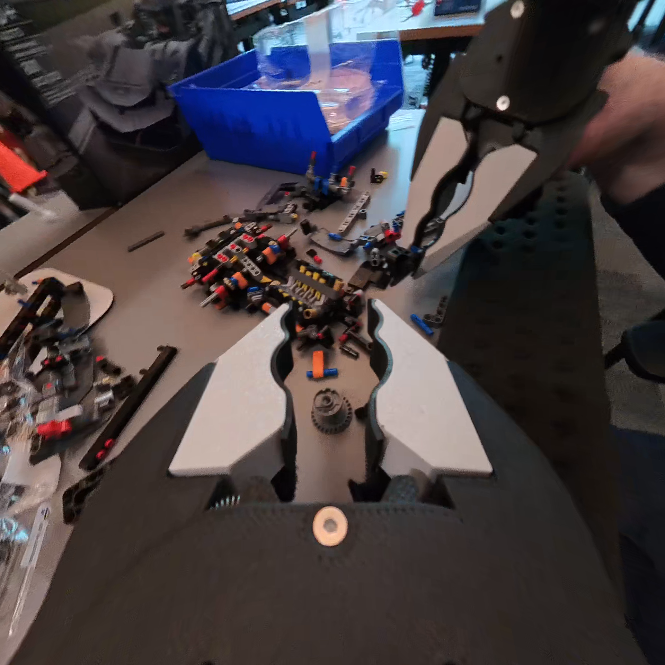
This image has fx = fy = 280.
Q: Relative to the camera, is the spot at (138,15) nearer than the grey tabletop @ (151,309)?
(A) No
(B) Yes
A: A
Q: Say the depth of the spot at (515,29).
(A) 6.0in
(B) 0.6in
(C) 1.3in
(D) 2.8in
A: A
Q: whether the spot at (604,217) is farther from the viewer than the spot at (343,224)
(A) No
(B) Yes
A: B
